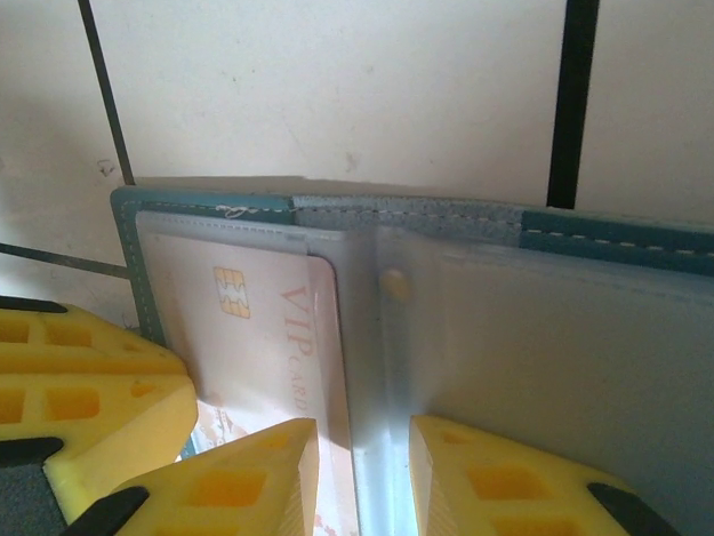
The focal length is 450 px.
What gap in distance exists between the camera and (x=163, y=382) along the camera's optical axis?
10.7cm

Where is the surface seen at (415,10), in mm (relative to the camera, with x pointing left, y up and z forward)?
(-9, 38, 67)

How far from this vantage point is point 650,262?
63 mm

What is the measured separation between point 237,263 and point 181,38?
0.046 meters

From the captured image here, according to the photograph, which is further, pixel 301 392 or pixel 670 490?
pixel 301 392

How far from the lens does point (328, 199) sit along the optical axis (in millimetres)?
85

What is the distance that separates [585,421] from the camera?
7.3cm

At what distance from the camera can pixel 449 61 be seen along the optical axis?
6.8 cm

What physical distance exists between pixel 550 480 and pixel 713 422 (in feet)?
0.082

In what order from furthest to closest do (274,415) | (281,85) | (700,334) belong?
1. (274,415)
2. (281,85)
3. (700,334)

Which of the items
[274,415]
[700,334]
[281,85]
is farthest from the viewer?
[274,415]

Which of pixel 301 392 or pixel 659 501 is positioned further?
pixel 301 392

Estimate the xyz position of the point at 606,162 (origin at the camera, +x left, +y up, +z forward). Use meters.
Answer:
(-0.035, 0.015, 0.063)

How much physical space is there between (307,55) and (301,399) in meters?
0.068

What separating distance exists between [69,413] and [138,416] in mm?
15

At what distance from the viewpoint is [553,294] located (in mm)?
69

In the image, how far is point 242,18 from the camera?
0.081m

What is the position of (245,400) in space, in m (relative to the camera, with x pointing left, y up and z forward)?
(0.027, -0.032, 0.109)

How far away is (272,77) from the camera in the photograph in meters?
0.083

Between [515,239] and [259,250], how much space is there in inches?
1.89

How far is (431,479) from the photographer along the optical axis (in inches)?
2.75
